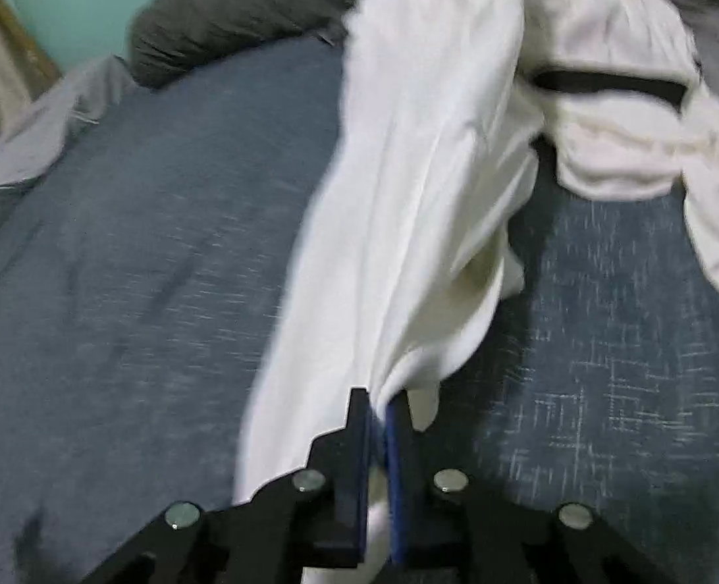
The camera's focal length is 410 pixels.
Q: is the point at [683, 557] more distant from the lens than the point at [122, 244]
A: no
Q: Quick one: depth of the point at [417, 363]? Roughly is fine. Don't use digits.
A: twelve centimetres
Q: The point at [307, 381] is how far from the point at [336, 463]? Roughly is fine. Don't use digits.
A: eight centimetres
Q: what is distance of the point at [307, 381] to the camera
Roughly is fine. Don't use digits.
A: seventeen centimetres
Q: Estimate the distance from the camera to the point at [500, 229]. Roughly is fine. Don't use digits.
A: sixteen centimetres
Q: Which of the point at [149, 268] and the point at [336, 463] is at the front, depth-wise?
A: the point at [336, 463]
